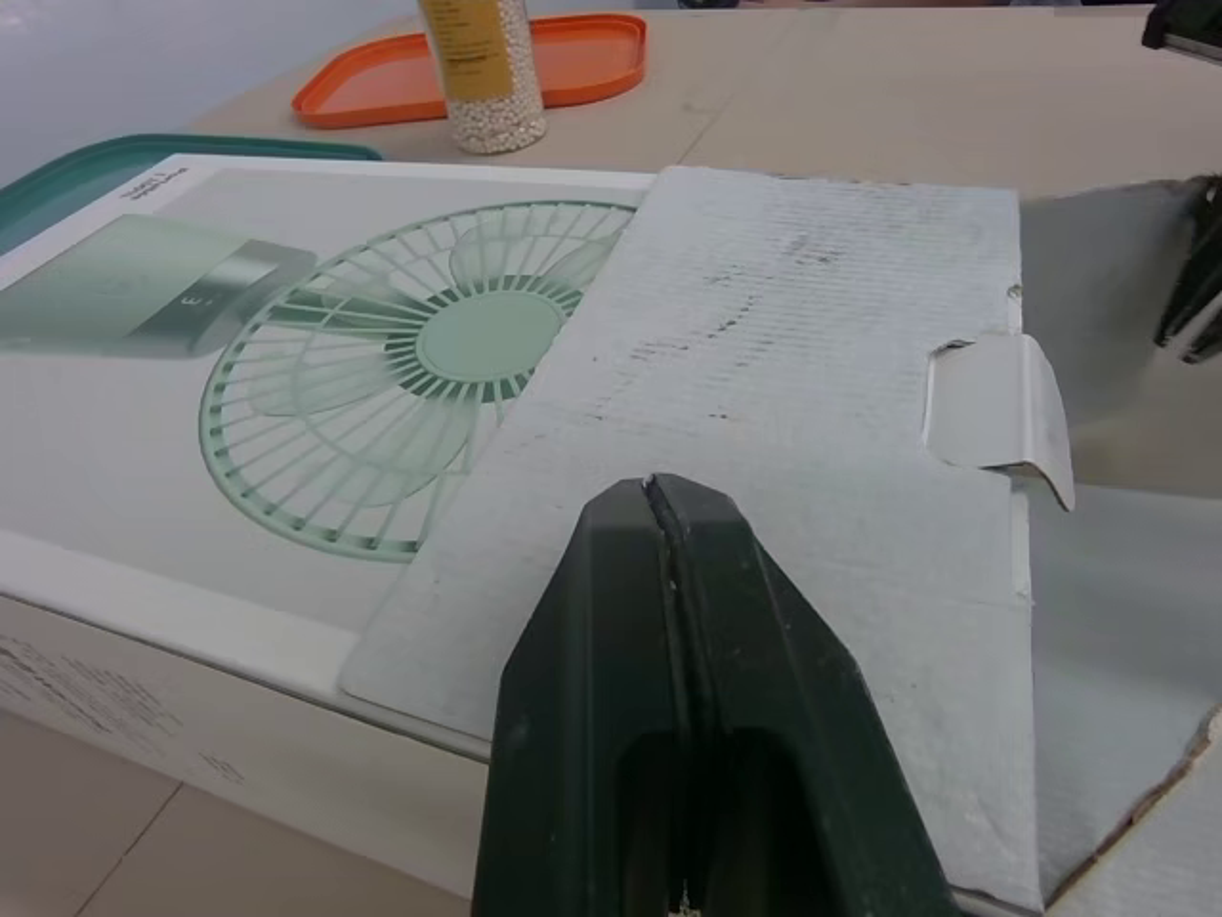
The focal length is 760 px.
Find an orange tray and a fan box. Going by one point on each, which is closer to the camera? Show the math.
Orange tray: at (594, 42), depth ≈ 58.5 cm
Fan box: at (287, 346), depth ≈ 15.7 cm
Comparison: 15.7 < 58.5
Answer: fan box
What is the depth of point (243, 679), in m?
0.103
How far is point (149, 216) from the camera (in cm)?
21.0
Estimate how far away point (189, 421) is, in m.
0.144
